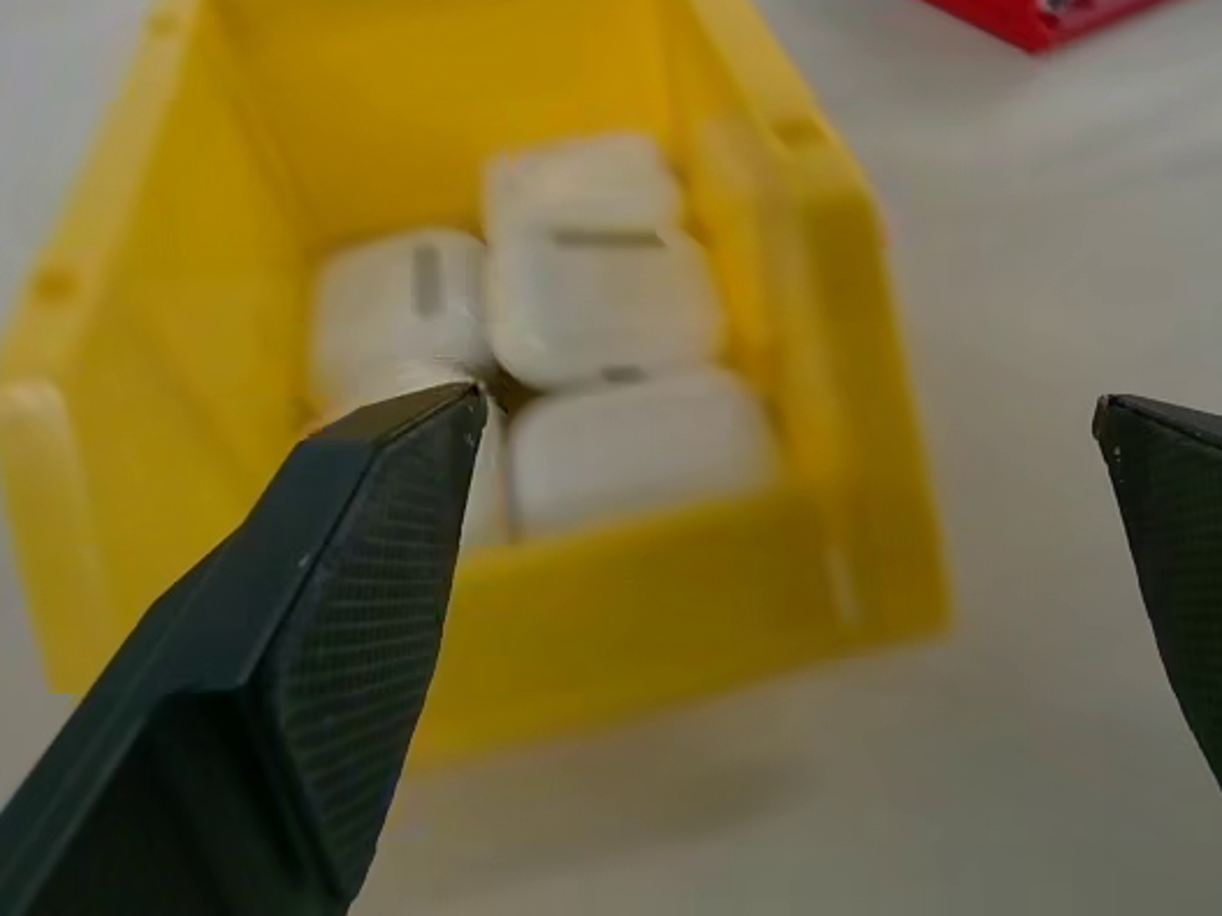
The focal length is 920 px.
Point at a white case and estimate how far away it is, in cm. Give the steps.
Position in the image: (599, 453)
Opposite edges: (510, 474), (764, 420)
Size in the image = sqrt((764 - 510)^2 + (474 - 420)^2) = 260 px
Real size ≈ 4.9 cm
Distance from the camera = focal length * real size / size in the image = 920 * 4.9 / 260 = 17.3 cm
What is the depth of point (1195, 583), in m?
0.080
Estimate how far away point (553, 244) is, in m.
0.206
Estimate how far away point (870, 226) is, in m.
0.126
